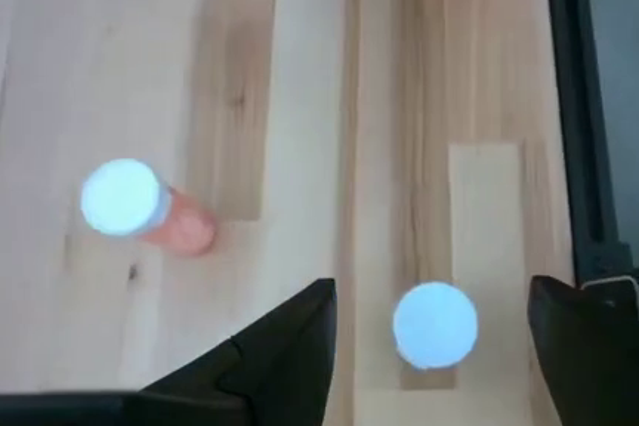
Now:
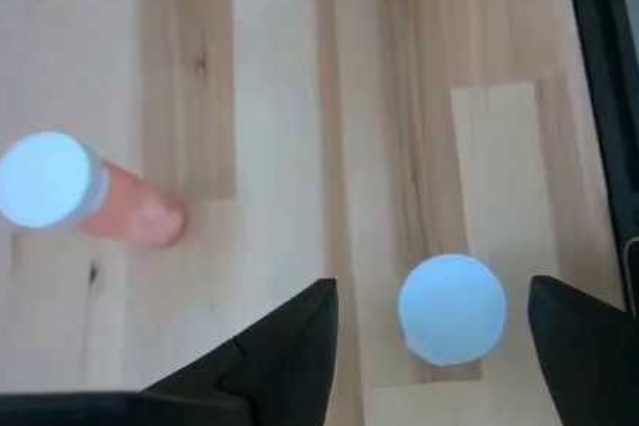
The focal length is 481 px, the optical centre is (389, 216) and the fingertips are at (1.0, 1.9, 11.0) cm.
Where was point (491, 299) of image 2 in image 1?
[467, 322]
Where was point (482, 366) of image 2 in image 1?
[457, 377]
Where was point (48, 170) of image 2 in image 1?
[126, 191]
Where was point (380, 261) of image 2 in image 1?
[379, 282]
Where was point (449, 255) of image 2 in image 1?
[436, 283]
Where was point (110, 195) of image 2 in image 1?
[169, 214]
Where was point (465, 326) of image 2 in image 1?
[444, 339]
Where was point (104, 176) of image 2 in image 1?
[167, 199]
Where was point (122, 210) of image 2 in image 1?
[173, 225]
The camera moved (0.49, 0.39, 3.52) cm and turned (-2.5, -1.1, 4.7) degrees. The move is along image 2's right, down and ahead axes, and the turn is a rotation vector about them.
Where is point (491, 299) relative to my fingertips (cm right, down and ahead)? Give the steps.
Same point in image 1: (467, 322)
Lens distortion: small
With the camera's turn undone = (467, 322) rotated by (2.5, 1.1, -4.7) degrees = (483, 293)
Disparity in x = 483 − 491 = -8 px, too small to triangulate
Depth by eye ≈ 11.5 cm
Right of the camera = (x − centre x) × depth / focal length = (491 − 389) × 11.5 / 481 = 2.4 cm
Down from the camera = (y − centre y) × depth / focal length = (299 − 216) × 11.5 / 481 = 2.0 cm
Offset = (right, down, depth) − fingertips = (2.4, 2.0, 11.5) − (1.0, 1.9, 11.0) = (1.4, 0.1, 0.5) cm
Would the fingertips close on that exact spot? yes
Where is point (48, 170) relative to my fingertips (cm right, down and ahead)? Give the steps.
Same point in image 1: (126, 191)
Lens distortion: small
With the camera's turn undone = (126, 191) rotated by (2.5, 1.1, -4.7) degrees = (135, 191)
Disparity in x = 135 − 48 = 87 px
Pixels from centre = 135 − 389 = -254 px
Depth = (focal length × move right − pixels from centre × move ahead) / disparity = (481 × 0.49 − (-254) × 3.52) / 87 = (235.69 − (-894.08)) / 87 = 1129.77 / 87 = 13.0 cm
Right of the camera = (x − centre x) × depth / focal length = (48 − 389) × 13.0 / 481 = -9.2 cm
Down from the camera = (y − centre y) × depth / focal length = (170 − 216) × 13.0 / 481 = -1.2 cm
Offset = (right, down, depth) − fingertips = (-9.2, -1.2, 13.0) − (1.0, 1.9, 11.0) = (-10.2, -3.1, 2.0) cm
Would the fingertips close on that exact spot? no
